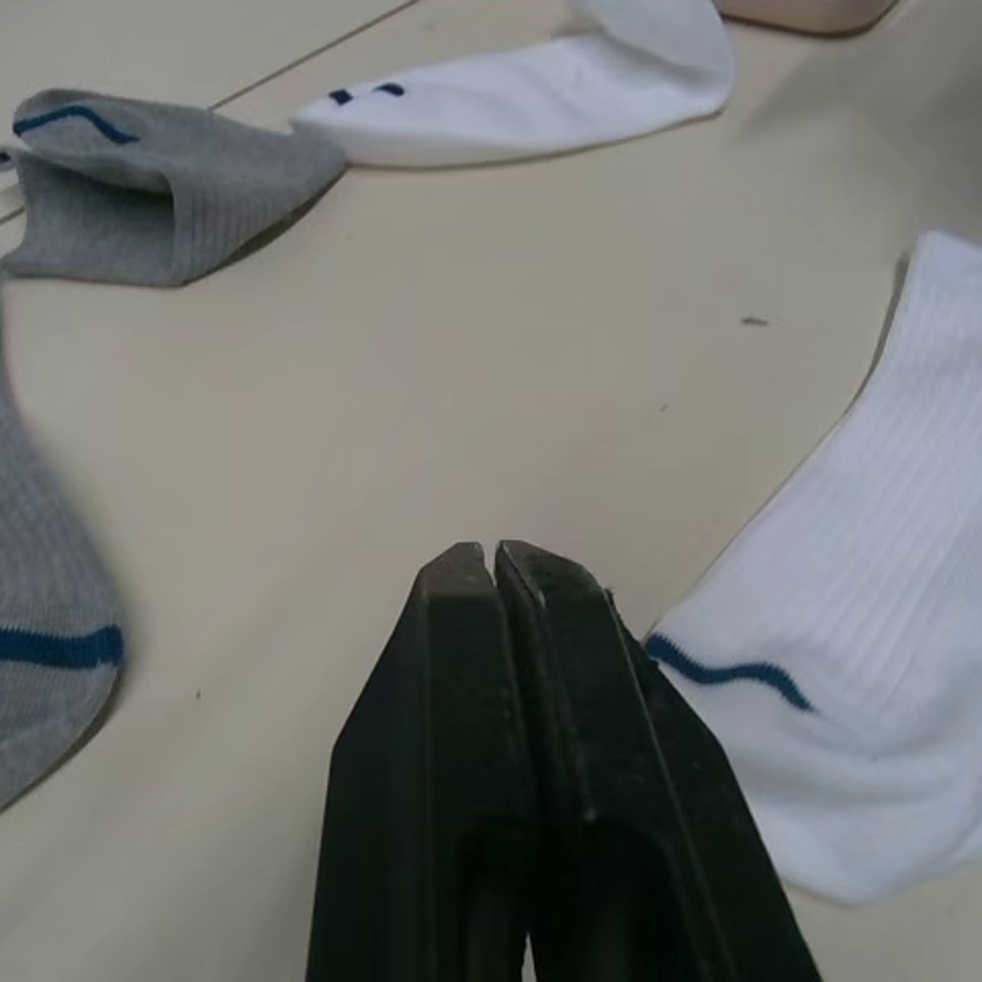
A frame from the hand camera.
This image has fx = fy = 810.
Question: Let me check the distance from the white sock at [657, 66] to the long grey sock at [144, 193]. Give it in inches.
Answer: 8

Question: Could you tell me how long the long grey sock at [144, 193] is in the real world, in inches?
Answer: 4

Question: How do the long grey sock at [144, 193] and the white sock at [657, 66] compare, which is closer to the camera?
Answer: long grey sock

